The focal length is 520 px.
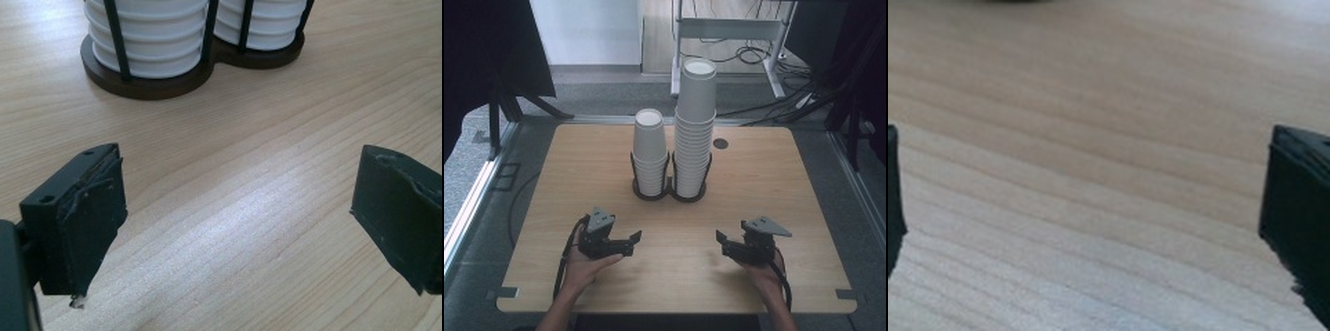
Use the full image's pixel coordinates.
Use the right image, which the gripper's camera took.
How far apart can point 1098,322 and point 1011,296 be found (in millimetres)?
24

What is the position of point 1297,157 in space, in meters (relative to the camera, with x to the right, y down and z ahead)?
(0.030, -0.002, 0.089)

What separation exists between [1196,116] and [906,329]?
0.11m

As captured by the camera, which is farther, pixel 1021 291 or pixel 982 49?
pixel 982 49

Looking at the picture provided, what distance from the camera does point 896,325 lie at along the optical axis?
5.43 inches

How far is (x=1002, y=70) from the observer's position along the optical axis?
7.75 inches

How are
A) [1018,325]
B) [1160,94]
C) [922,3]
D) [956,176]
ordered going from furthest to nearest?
[922,3] > [1160,94] > [956,176] > [1018,325]

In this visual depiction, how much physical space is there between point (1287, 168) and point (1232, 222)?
0.233ft

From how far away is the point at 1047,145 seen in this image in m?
0.17

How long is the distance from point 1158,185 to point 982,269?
0.194 ft

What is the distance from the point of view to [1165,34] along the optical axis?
0.21m

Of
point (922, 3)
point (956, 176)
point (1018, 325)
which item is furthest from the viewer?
point (922, 3)

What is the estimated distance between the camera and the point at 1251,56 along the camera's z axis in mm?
202

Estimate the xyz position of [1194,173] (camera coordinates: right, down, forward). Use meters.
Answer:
(0.026, 0.002, 0.169)

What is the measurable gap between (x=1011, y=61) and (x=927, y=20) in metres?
0.05

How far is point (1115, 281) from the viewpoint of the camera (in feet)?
0.48

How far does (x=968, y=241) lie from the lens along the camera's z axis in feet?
0.50

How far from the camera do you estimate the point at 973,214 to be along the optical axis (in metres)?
0.16

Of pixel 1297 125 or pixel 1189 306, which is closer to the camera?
pixel 1189 306

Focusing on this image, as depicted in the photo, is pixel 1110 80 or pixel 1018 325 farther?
pixel 1110 80

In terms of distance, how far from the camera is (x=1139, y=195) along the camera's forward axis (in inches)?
6.48

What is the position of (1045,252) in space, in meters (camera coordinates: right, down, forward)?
(-0.019, 0.025, 0.152)

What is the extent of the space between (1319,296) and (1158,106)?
0.351 feet
